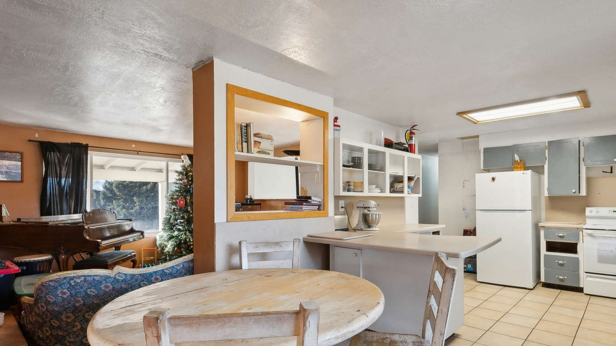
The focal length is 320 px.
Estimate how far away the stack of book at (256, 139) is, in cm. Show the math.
Opposite edges: (235, 139), (273, 139)
Actual size ≈ 31.2 cm
Size in pixels = 273 - 235 = 38 px
Depth = focal length · actual size / size in pixels = 320 · 31.2 / 38 = 262.7 cm
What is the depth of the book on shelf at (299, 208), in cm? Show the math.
Opposite edges: (284, 208), (318, 208)
Actual size ≈ 33.4 cm
Size in pixels = 318 - 284 = 34 px
Depth = focal length · actual size / size in pixels = 320 · 33.4 / 34 = 314.4 cm
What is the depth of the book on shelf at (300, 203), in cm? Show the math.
Opposite edges: (284, 201), (321, 204)
Actual size ≈ 37.0 cm
Size in pixels = √((321 - 284)² + (204 - 201)²) = 37 px
Depth = focal length · actual size / size in pixels = 320 · 37.0 / 37 = 320.0 cm
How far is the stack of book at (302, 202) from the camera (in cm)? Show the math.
Opposite edges: (284, 203), (322, 203)
Actual size ≈ 37.2 cm
Size in pixels = 322 - 284 = 38 px
Depth = focal length · actual size / size in pixels = 320 · 37.2 / 38 = 313.3 cm
